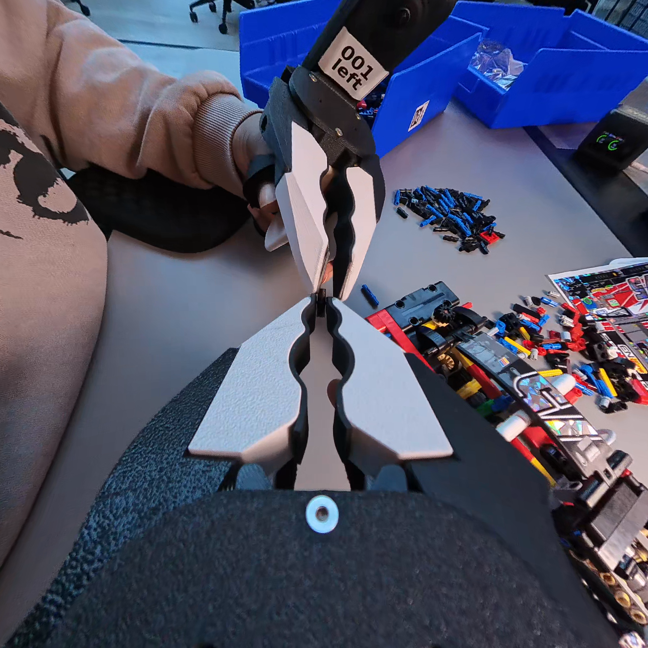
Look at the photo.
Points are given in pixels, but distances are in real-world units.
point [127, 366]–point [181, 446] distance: 6.9 inches
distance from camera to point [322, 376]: 8.4 inches
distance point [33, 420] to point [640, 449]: 16.6 inches
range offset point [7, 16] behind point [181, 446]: 5.8 inches
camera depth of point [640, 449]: 8.2 inches
